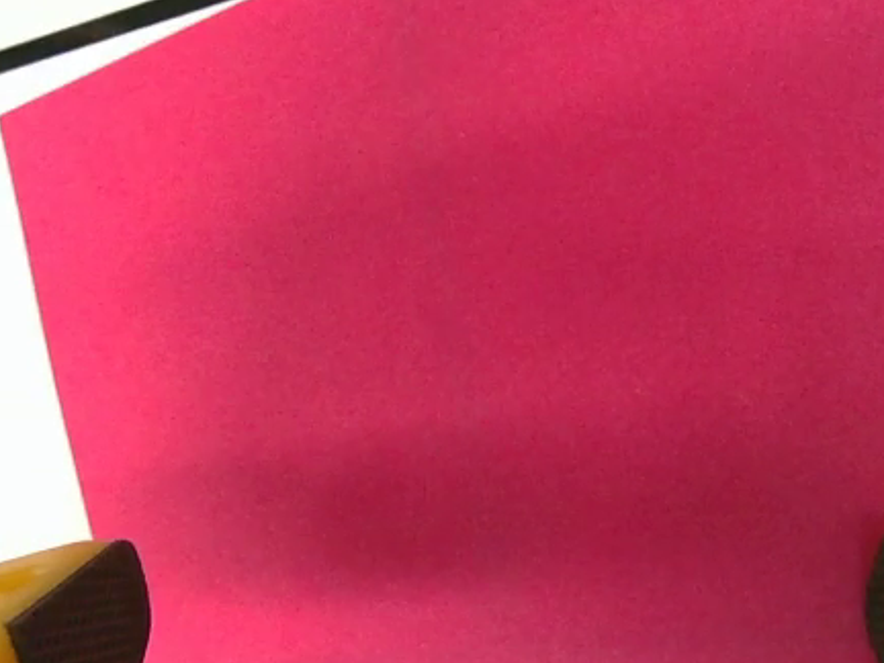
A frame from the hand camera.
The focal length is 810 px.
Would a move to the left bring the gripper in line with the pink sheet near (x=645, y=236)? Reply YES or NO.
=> NO
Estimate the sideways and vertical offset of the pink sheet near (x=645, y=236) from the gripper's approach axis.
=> Right 0.7 inches; up 1.2 inches
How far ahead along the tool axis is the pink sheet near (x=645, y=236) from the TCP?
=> Roughly 1.0 inches
